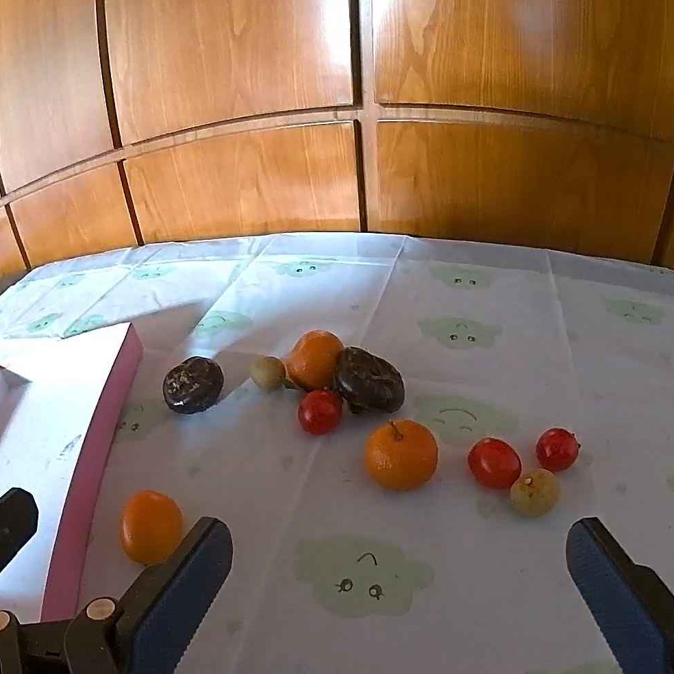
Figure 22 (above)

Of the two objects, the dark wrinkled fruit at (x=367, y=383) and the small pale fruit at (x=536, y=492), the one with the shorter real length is the small pale fruit.
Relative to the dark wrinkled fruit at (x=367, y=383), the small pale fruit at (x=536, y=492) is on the right in the image.
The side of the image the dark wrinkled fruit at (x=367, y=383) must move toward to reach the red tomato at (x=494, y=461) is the right.
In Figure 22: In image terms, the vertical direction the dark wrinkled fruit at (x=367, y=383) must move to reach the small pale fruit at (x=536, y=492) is down.
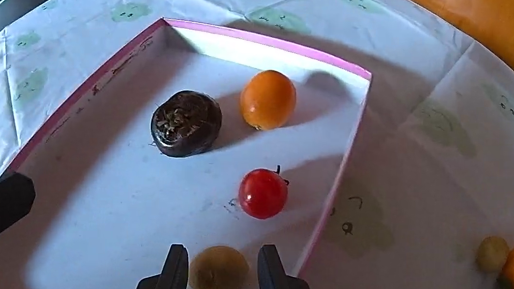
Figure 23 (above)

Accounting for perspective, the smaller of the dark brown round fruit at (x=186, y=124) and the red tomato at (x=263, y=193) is the red tomato.
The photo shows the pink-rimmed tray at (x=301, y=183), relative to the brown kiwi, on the right.
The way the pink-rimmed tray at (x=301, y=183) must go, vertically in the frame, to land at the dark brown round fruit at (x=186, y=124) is up.
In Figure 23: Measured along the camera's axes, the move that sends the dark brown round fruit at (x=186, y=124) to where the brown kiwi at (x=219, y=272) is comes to 20mm to the right, 75mm down and 39mm back.
